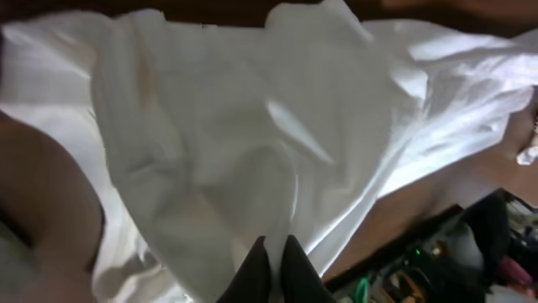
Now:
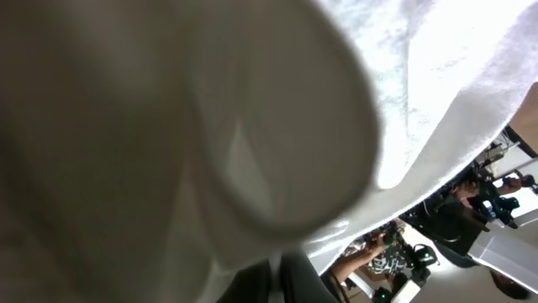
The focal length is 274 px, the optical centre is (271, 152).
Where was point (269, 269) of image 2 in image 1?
on the gripper
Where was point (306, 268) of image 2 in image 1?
on the gripper
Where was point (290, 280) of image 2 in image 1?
on the gripper
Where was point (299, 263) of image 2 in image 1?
on the gripper
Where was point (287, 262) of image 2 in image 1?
on the gripper
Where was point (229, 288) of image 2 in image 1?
on the gripper
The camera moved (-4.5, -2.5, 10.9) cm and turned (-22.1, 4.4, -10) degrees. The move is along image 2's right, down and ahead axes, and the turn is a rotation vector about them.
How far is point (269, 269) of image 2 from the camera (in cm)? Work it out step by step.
In image 1: it moves with the camera, so can't triangulate
Estimated depth: about 7.1 cm
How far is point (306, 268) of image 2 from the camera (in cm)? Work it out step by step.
In image 1: it moves with the camera, so can't triangulate
Estimated depth: about 6.8 cm
